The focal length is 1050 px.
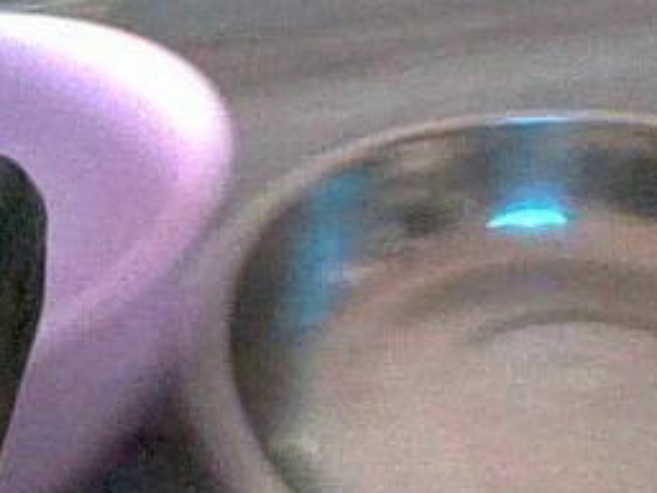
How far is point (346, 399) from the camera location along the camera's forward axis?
0.192 meters

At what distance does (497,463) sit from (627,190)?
79 mm

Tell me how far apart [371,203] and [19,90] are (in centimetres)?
7.8

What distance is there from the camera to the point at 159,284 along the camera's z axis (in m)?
0.146

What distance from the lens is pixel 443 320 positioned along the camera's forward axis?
0.216 metres

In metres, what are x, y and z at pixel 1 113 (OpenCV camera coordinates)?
(-0.068, -0.028, 0.213)

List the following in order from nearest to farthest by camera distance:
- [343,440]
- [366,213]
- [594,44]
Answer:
[343,440] < [366,213] < [594,44]

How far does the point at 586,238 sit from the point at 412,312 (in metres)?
0.047

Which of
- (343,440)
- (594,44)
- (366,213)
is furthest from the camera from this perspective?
(594,44)

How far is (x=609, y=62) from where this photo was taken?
34.6 cm

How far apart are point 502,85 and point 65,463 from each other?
0.725 ft

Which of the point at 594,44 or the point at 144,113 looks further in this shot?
the point at 594,44

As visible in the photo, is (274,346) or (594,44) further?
(594,44)

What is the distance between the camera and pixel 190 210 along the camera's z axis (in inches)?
6.46

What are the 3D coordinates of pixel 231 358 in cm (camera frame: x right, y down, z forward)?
(-1.7, 1.9, 18.1)

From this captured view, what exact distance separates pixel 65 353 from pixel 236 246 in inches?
2.94

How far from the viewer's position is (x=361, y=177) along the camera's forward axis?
22.4 centimetres

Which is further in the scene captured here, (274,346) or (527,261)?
(527,261)

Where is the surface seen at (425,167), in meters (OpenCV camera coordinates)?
(0.021, -0.018, 0.231)

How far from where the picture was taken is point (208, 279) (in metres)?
0.189

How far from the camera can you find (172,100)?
0.198 meters

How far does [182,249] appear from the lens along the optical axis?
0.153 metres

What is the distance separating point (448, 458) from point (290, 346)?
0.035 m
